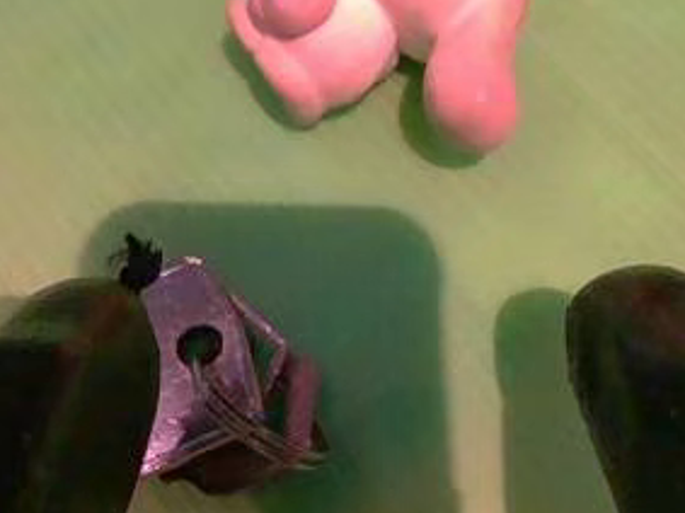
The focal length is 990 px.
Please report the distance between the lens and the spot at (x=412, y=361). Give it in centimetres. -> ~12.3 centimetres
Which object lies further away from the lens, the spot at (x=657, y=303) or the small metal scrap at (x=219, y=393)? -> the small metal scrap at (x=219, y=393)
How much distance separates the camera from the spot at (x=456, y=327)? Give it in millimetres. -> ~125 millimetres
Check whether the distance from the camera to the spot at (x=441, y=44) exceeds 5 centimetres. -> yes
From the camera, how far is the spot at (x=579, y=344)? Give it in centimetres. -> ~10.8 centimetres
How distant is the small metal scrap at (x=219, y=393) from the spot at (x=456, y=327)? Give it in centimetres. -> ~3.1 centimetres
